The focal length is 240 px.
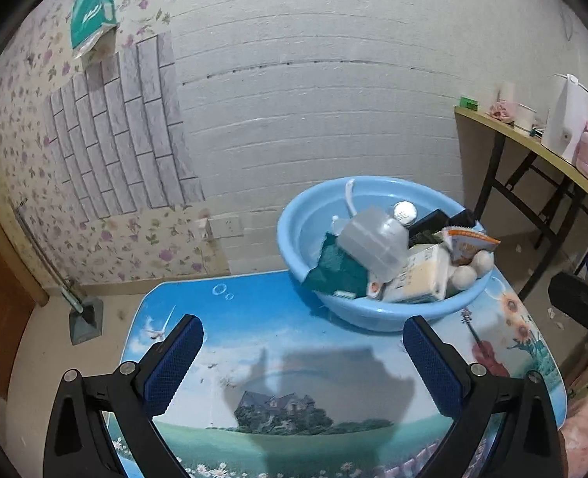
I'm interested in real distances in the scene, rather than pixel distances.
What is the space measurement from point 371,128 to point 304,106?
0.721 ft

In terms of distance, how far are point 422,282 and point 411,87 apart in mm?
697

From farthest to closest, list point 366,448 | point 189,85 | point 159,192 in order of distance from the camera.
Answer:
point 159,192 → point 189,85 → point 366,448

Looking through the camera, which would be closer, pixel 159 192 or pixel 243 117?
pixel 243 117

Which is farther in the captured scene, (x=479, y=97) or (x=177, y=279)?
(x=177, y=279)

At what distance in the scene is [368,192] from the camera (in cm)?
34.9

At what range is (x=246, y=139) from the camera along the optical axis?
2.169 ft

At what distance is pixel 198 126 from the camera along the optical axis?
61.7 cm

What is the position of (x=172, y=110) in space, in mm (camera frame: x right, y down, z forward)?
(-364, -385, 570)

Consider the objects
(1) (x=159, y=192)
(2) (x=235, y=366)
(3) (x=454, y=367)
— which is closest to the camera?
(3) (x=454, y=367)

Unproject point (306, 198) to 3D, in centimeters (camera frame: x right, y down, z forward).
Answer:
(1.6, -5.3, 31.4)

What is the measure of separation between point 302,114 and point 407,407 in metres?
0.702

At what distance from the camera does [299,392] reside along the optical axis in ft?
0.663

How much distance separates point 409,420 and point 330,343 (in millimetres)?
123

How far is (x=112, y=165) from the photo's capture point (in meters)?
0.636

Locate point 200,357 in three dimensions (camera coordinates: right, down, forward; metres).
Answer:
(-0.110, 0.136, 0.239)

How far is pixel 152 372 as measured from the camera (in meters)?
0.061

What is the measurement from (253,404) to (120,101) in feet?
2.771

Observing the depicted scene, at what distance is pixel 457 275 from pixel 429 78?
727 millimetres

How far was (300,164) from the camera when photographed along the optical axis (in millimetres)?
729

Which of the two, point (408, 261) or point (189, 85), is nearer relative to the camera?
point (408, 261)

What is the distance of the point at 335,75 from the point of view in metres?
0.557

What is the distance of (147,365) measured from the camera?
0.209ft
